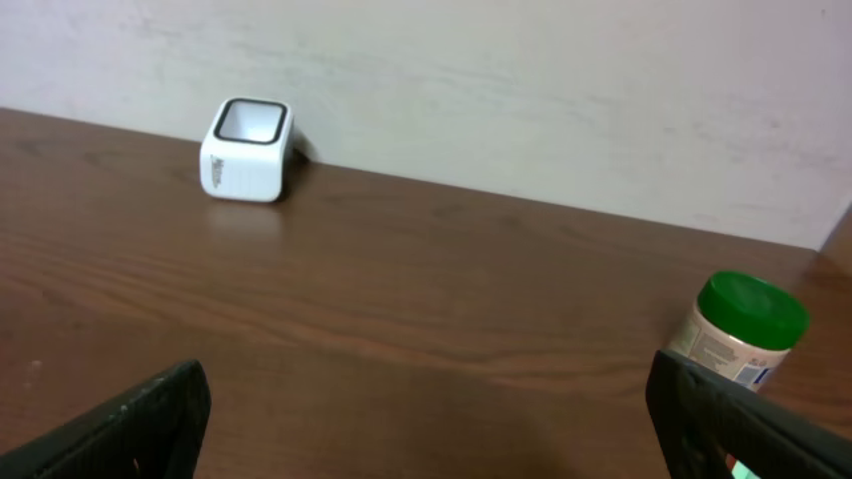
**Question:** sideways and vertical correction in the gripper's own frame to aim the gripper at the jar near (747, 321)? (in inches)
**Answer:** 9.0 inches right / 4.2 inches down

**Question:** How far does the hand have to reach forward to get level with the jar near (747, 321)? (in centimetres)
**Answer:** 17.9 centimetres

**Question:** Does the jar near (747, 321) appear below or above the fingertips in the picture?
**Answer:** above

